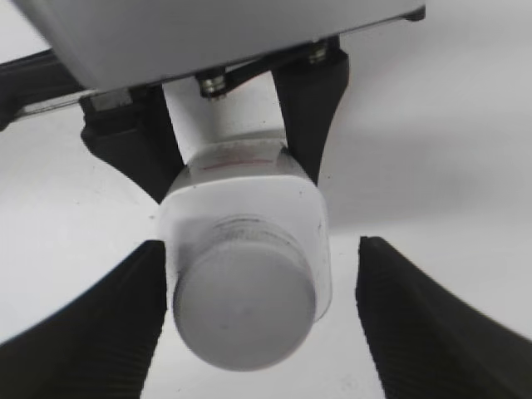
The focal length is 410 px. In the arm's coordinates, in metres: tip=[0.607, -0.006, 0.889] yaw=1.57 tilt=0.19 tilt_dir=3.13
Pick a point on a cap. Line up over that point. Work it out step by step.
Cap: at (246, 312)
Going straight down, the gripper lands at: (264, 269)
Gap right in the image ≈ -0.005 m
Gap up in the image ≈ -0.005 m
Image right, in the arm's axes = (cos(yaw), sin(yaw)) = (cos(1.57), sin(1.57)) = (0.001, 1.000)
Image up, in the arm's axes = (-sin(yaw), cos(yaw)) = (-1.000, 0.001)
Move = gap right × image right + gap up × image up = -0.005 × (0.001, 1.000) + (-0.005) × (-1.000, 0.001) = (0.005, -0.005) m
Goal = tip + move = (0.607, -0.006) + (0.005, -0.005) = (0.612, -0.011) m
Length of the move = √(0.005² + (-0.005)²) = 0.007 m
Lined up before the move (within 0.02 m)? 0.007 < 0.02, so yes
